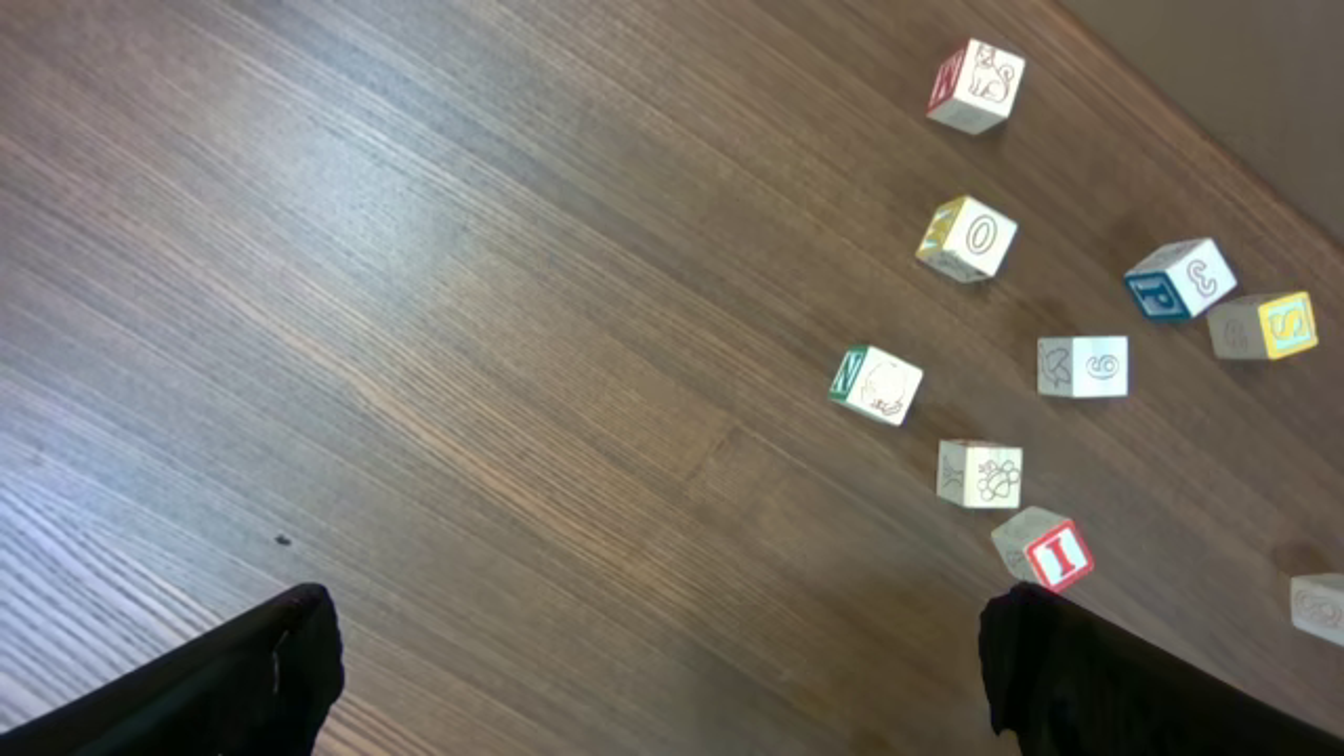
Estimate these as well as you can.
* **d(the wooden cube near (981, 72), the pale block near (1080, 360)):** 6 inches.
